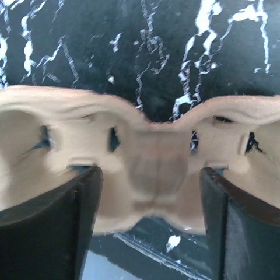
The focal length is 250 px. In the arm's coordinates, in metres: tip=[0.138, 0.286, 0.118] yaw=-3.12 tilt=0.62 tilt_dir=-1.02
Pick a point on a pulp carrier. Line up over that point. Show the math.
Pulp carrier: pixel (276, 134)
Spot straight below the gripper: (150, 171)
Offset right in the picture ≈ 0.070 m
Offset up in the picture ≈ 0.016 m
Picture right, in the arm's axes = (cos(yaw), sin(yaw)) = (cos(-3.12), sin(-3.12)) = (-1.000, -0.022)
Picture up, in the arm's axes = (-sin(yaw), cos(yaw)) = (0.022, -1.000)
Move = offset right × picture right + offset up × picture up = 0.070 × (-1.000, -0.022) + 0.016 × (0.022, -1.000) = (-0.070, -0.018) m
Goal = tip + move = (0.138, 0.286) + (-0.070, -0.018) = (0.068, 0.268) m
Length of the move = √((-0.070)² + (-0.018)²) = 0.072 m
Lined up before the move (within 0.02 m)? 0.072 ≥ 0.02, so no
